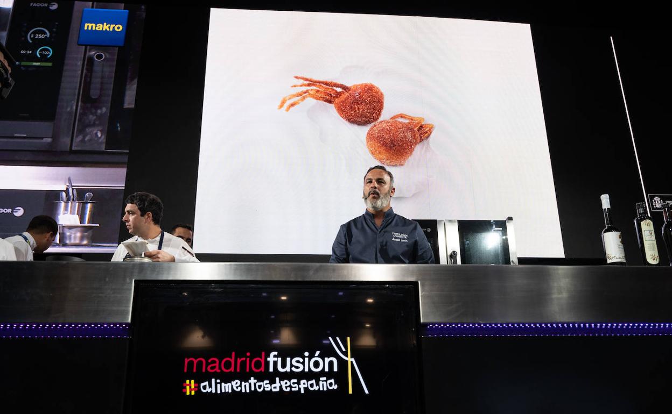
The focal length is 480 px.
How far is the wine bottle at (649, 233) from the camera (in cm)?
167.8
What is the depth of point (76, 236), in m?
3.168
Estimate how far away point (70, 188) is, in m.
3.244
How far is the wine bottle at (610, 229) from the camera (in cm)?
167.7
